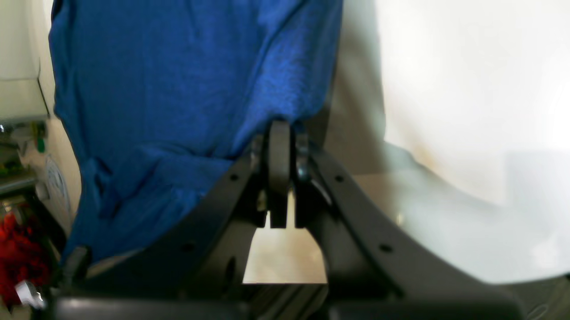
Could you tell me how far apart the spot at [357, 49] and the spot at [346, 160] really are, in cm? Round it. 7 cm.
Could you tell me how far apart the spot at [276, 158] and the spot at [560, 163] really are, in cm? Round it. 14 cm.
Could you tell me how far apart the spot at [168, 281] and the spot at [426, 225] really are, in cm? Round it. 16 cm.
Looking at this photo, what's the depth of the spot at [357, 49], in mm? 155 mm.
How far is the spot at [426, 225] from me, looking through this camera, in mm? 154 mm.
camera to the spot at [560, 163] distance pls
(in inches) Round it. 5 in.
